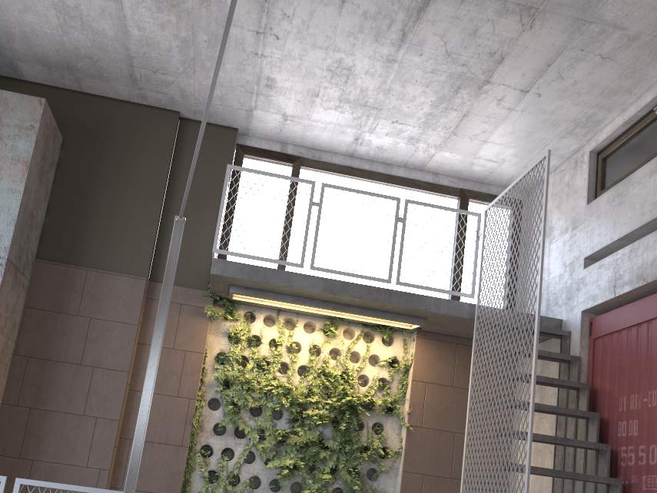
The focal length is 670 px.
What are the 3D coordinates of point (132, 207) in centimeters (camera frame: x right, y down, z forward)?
(-212, -41, 738)

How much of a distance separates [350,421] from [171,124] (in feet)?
12.7

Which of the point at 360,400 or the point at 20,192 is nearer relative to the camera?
the point at 20,192

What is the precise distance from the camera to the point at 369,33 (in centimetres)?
621

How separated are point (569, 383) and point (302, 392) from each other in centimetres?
271

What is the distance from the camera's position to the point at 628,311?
608cm

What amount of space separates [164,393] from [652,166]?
5130mm

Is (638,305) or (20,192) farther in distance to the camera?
(20,192)

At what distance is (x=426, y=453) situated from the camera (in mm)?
7140

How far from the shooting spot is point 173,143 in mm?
7710

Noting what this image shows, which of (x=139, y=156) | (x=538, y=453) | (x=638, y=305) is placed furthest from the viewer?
(x=139, y=156)

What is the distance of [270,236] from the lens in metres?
7.85

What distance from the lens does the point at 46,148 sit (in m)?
6.95

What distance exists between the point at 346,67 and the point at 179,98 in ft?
6.59

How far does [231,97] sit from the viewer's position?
744cm

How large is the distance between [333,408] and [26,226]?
144 inches

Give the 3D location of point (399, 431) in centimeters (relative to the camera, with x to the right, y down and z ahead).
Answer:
(79, 206, 734)

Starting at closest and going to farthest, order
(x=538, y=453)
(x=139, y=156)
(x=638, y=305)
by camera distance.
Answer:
(x=638, y=305) → (x=538, y=453) → (x=139, y=156)

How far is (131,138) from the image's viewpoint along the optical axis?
7640 millimetres

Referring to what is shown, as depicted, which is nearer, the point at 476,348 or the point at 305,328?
the point at 476,348

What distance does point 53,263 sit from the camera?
702 centimetres

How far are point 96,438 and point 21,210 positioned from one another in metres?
2.33

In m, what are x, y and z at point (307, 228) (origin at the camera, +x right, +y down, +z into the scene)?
(-0.21, -0.17, 6.85)
